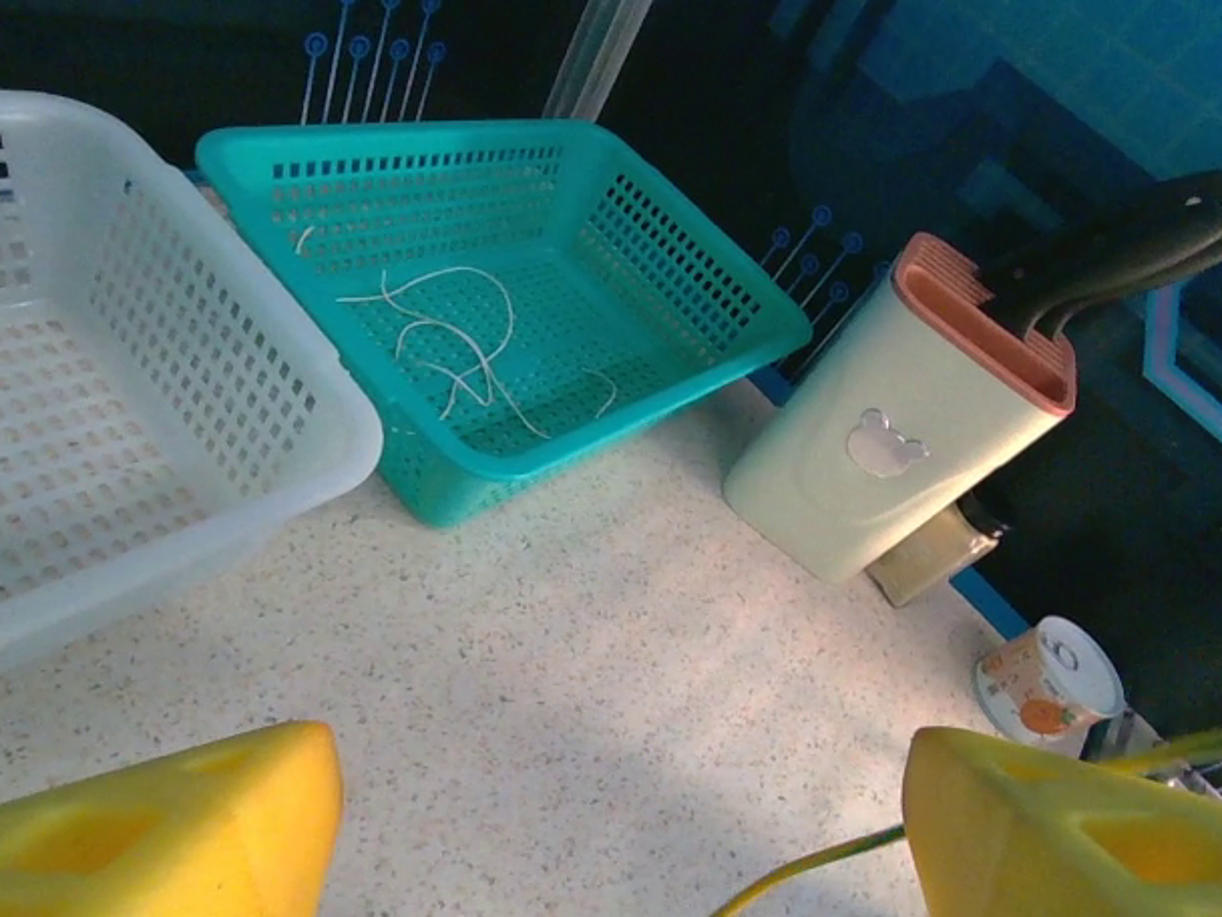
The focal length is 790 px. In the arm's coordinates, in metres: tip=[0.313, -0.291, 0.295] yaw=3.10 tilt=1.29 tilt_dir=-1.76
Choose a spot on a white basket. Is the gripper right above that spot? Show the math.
White basket: at (163, 411)
Going straight down, the gripper lands: below the picture
Offset right in the picture ≈ -0.138 m
Offset up in the picture ≈ 0.264 m
Picture right, in the arm's axes = (cos(yaw), sin(yaw)) = (cos(3.10), sin(3.10)) = (-0.999, 0.042)
Picture up, in the arm's axes = (-sin(yaw), cos(yaw)) = (-0.042, -0.999)
Move = offset right * picture right + offset up * picture up = -0.138 * (-0.999, 0.042) + 0.264 * (-0.042, -0.999) = (0.127, -0.270) m
New position = tip + move = (0.313, -0.291) + (0.127, -0.270) = (0.440, -0.561) m
Distance to move = sqrt(0.127^2 + (-0.270)^2) = 0.298 m
Lined up (within 0.02 m)? 0.298 >= 0.02, so no
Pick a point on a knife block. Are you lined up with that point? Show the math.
Knife block: at (923, 397)
Going straight down, the gripper lands: below the picture
Offset right in the picture ≈ 0.249 m
Offset up in the picture ≈ 0.322 m
Picture right, in the arm's axes = (cos(yaw), sin(yaw)) = (cos(3.10), sin(3.10)) = (-0.999, 0.042)
Picture up, in the arm's axes = (-sin(yaw), cos(yaw)) = (-0.042, -0.999)
Move = offset right * picture right + offset up * picture up = 0.249 * (-0.999, 0.042) + 0.322 * (-0.042, -0.999) = (-0.262, -0.311) m
New position = tip + move = (0.313, -0.291) + (-0.262, -0.311) = (0.051, -0.602) m
Distance to move = sqrt((-0.262)^2 + (-0.311)^2) = 0.407 m
Lined up (within 0.02 m)? 0.407 >= 0.02, so no
